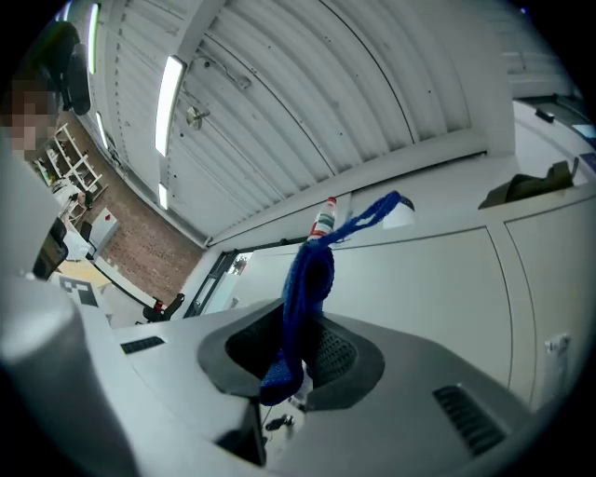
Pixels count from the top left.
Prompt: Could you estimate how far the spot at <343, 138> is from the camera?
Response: 967 mm.

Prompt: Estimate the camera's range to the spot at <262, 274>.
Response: 369 mm.

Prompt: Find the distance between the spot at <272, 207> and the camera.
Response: 1877 mm.

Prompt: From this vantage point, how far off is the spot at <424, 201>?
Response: 643 mm.

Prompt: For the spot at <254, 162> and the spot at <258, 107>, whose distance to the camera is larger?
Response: The spot at <254, 162>.

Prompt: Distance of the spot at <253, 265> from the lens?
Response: 436 mm.

